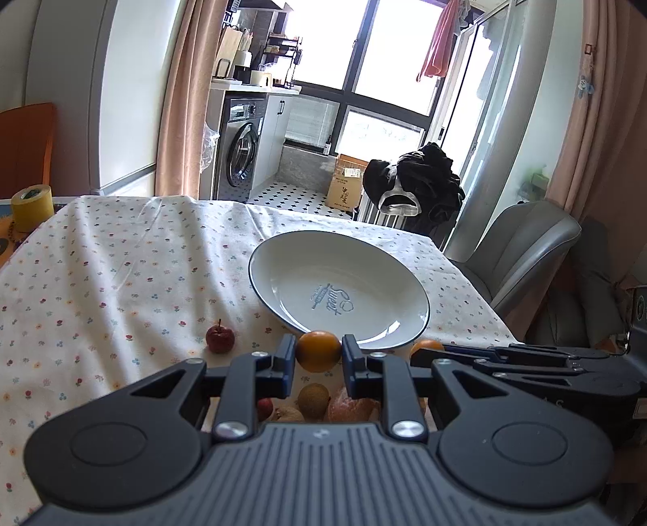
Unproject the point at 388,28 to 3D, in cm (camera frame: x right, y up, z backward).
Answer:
(61.2, 212.9, -196.3)

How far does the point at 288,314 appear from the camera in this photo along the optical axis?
30.2 centimetres

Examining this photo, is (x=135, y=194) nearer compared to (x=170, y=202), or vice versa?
(x=170, y=202)

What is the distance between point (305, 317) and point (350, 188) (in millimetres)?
2290

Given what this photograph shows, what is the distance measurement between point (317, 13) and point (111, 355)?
10.057 ft

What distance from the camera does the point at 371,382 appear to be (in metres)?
0.097

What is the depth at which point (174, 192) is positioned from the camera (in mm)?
1137

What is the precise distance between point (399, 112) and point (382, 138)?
0.316m

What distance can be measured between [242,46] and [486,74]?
1.909 meters

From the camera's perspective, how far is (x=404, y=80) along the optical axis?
2209 mm

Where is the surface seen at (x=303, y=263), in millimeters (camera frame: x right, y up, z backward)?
(-19, 8, -377)

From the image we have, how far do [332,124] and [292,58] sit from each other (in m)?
0.756

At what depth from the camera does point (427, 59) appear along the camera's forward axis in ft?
5.375

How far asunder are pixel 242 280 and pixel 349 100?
2.629 meters

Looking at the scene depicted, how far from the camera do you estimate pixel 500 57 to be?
41.51 inches

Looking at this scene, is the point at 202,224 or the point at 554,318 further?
the point at 554,318

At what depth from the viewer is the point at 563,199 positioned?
0.889 metres

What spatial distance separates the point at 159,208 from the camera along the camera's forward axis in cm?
43.8

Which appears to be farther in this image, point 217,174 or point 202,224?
point 217,174

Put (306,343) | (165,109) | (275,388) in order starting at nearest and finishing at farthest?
1. (275,388)
2. (306,343)
3. (165,109)

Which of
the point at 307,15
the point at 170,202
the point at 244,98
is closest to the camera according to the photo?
the point at 170,202

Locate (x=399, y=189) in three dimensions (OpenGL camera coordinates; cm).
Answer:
(33.6, 33.7, -119.8)

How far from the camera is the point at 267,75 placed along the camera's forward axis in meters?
1.743
